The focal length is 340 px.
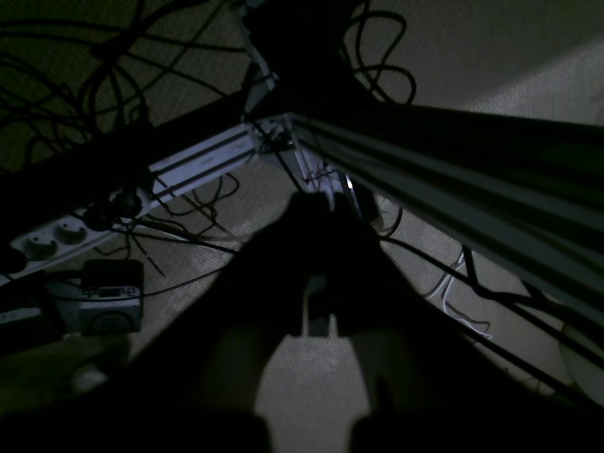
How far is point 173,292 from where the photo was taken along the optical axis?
64.9 centimetres

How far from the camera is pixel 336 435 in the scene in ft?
3.146

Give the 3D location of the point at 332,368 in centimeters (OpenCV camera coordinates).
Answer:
(7.8, 36.2, 86.5)

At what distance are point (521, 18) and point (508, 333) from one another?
0.831 meters

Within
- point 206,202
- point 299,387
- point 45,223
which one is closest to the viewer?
point 45,223

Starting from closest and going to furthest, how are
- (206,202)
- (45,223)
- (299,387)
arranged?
(45,223) → (206,202) → (299,387)

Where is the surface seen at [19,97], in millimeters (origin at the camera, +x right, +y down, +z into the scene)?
(-368, -168, 457)

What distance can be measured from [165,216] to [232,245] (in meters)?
0.126

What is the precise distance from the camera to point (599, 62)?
748mm

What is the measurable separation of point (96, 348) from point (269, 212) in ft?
1.346

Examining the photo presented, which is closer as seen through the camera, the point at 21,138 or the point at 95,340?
the point at 21,138

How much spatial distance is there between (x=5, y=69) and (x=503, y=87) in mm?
855

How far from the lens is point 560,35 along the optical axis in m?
0.697

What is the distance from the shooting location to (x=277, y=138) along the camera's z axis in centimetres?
49.6

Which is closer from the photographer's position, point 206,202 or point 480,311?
point 206,202

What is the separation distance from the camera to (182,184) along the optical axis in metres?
0.499

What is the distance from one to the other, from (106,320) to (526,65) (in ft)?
3.142

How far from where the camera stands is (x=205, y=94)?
0.520m

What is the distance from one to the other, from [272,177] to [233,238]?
0.133 m

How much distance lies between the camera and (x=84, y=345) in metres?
0.639

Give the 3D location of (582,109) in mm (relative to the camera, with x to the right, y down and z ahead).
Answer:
(672, -281, 786)

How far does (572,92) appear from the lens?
0.761 meters

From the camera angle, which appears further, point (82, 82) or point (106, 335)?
point (106, 335)
